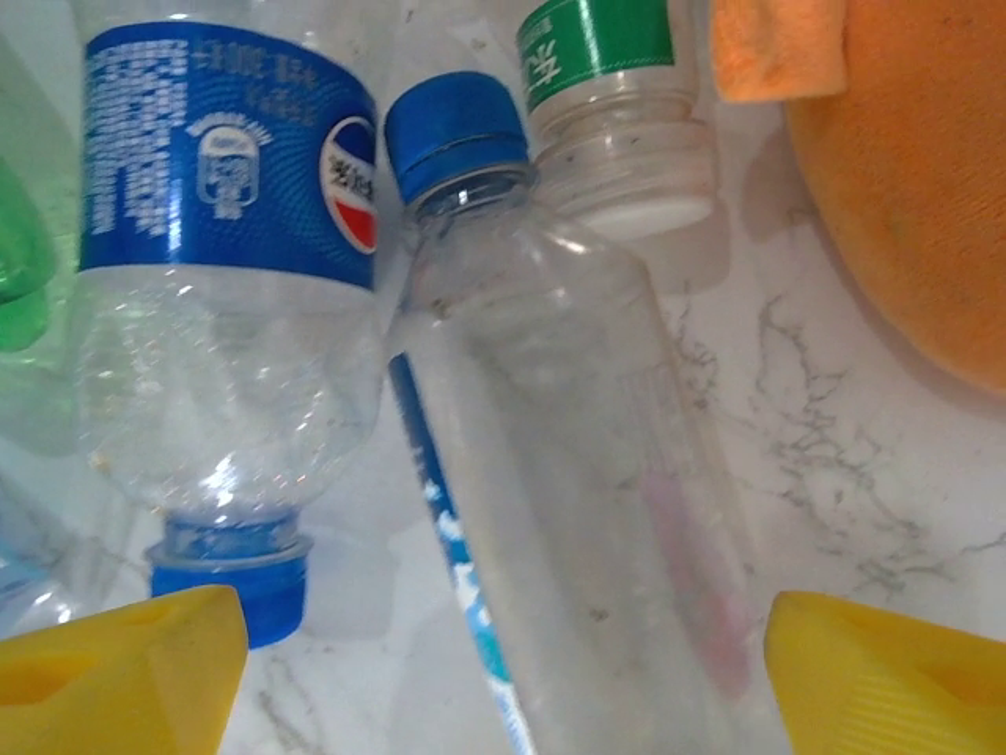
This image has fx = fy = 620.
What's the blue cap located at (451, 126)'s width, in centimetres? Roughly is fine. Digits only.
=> 3
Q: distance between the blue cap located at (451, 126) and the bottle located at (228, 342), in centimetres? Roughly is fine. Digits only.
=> 6
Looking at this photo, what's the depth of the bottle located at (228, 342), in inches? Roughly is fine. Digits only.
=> 4
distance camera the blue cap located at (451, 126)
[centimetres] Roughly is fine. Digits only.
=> 12
